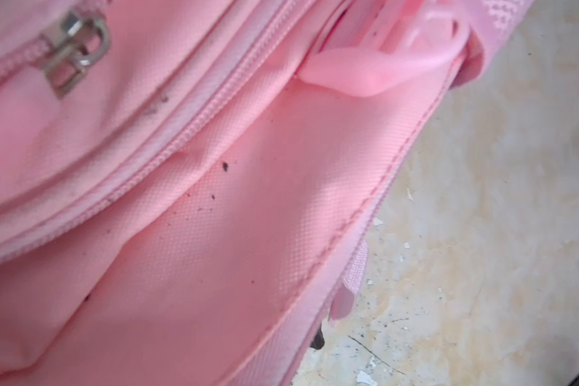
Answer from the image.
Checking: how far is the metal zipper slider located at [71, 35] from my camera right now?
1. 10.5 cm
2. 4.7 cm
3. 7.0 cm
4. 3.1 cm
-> 3
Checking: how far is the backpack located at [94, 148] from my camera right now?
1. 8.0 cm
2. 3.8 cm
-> 1
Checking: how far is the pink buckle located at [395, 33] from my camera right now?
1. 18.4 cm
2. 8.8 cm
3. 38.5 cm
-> 2
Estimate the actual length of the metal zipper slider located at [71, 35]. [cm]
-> 1.8 cm
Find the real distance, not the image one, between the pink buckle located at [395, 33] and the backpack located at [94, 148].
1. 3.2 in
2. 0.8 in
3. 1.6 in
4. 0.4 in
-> 1
